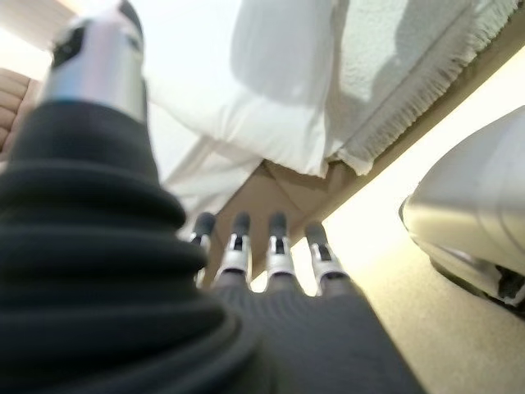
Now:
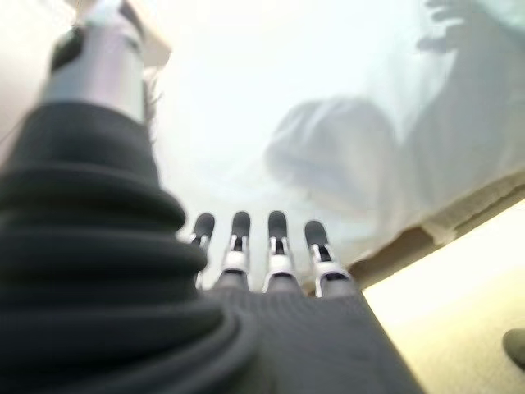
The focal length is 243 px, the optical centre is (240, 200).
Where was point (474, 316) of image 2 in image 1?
[402, 241]
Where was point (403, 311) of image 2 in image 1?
[345, 249]
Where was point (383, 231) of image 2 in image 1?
[309, 166]
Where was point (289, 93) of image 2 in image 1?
[211, 45]
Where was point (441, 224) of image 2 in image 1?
[360, 157]
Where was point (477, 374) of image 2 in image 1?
[411, 291]
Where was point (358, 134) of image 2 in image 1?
[275, 75]
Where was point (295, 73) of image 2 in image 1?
[215, 24]
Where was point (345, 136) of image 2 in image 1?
[265, 78]
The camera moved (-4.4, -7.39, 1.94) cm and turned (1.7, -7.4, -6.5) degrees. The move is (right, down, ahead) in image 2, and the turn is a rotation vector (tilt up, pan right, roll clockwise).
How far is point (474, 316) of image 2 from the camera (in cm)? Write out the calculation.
Match in image 1: (402, 241)
Lens distortion: too large to triangulate
Depth by eye ≈ 45.5 cm
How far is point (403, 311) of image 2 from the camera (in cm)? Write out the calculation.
Match in image 1: (345, 249)
Lens distortion: small
Without the rotation = (345, 249) rotated by (-1.7, 7.4, 6.5) degrees = (378, 274)
Shift in y = 274 − 311 = -37 px
Pixels from centre = 274 − 200 = 74 px
Depth = (focal length × move down − pixels from centre × move ahead) ÷ shift = (243 × (-7.39) − 74 × 1.94) ÷ (-37) = (-1795.77 − 143.56) ÷ (-37) = -1939.33 ÷ (-37) = 52.4 cm
